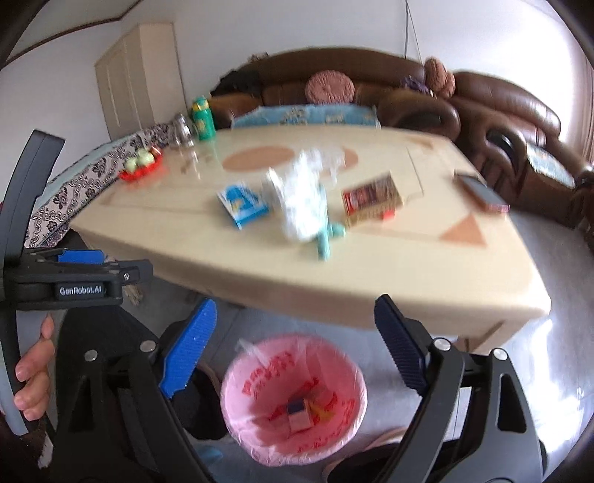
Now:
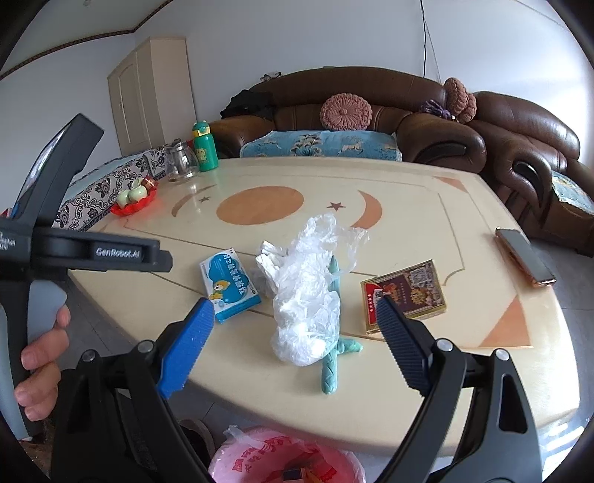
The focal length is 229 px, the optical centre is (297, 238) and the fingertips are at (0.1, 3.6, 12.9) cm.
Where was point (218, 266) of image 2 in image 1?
[232, 191]
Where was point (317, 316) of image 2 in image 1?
[312, 206]
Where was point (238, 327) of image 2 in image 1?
[252, 229]
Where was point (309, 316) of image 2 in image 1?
[306, 206]
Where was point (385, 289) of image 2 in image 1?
[358, 193]
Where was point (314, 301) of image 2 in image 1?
[309, 197]
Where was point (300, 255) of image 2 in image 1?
[297, 171]
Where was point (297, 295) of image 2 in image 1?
[297, 194]
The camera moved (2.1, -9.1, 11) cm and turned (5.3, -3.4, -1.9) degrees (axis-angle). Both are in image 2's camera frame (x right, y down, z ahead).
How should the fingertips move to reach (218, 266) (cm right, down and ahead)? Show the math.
Match in image 1: (232, 191)
Lens distortion: small
Corrected for the turn = (232, 191) rotated by (-5.3, 3.4, 1.9) degrees = (248, 211)
Disparity in y = 211 - 266 = -55 px
Pixels from centre = 211 - 238 = -27 px
Depth = (focal length * move down - pixels from centre * move ahead) / disparity = (229 * (-9.1) - (-27) * 11) / (-55) = (-2083.9 - (-297)) / (-55) = -1786.9 / (-55) = 32.5 cm
Right of the camera ~ -11.8 cm
Down from the camera ~ 4.1 cm
Offset = (right, down, depth) - fingertips = (-11.8, 4.1, 32.5) - (0.1, 3.6, 12.9) = (-11.9, 0.5, 19.6) cm
Would the fingertips close on that exact spot? no
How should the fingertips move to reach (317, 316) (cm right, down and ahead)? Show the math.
Match in image 1: (312, 206)
Lens distortion: small
Corrected for the turn = (312, 206) rotated by (-5.3, 3.4, 1.9) degrees = (326, 228)
Disparity in y = 228 - 316 = -88 px
Pixels from centre = 228 - 238 = -10 px
Depth = (focal length * move down - pixels from centre * move ahead) / disparity = (229 * (-9.1) - (-10) * 11) / (-88) = (-2083.9 - (-110)) / (-88) = -1973.9 / (-88) = 22.4 cm
Right of the camera ~ 2.0 cm
Down from the camera ~ 7.9 cm
Offset = (right, down, depth) - fingertips = (2.0, 7.9, 22.4) - (0.1, 3.6, 12.9) = (1.9, 4.3, 9.5) cm
Would the fingertips close on that exact spot? no
